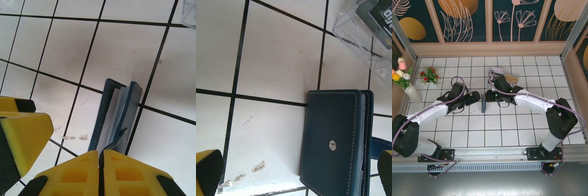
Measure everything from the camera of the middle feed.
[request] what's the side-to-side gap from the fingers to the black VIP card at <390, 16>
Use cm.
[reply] right: 11.5 cm
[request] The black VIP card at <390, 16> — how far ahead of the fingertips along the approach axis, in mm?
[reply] 160 mm
